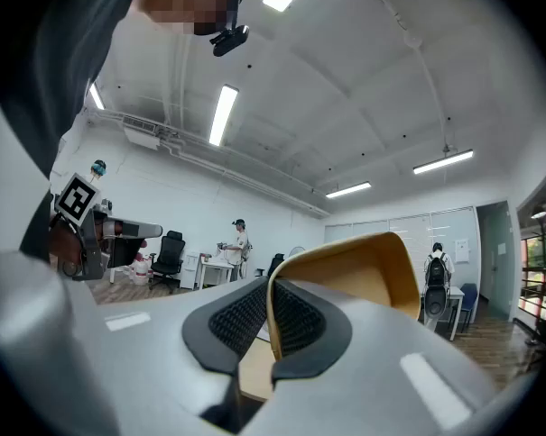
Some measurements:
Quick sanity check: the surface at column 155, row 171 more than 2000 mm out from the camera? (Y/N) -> Y.
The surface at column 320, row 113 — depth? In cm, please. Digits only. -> 222
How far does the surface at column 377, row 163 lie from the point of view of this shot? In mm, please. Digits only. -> 2786
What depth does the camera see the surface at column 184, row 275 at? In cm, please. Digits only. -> 261
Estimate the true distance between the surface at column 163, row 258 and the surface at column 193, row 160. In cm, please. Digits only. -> 228
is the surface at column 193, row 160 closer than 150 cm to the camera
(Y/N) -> N.
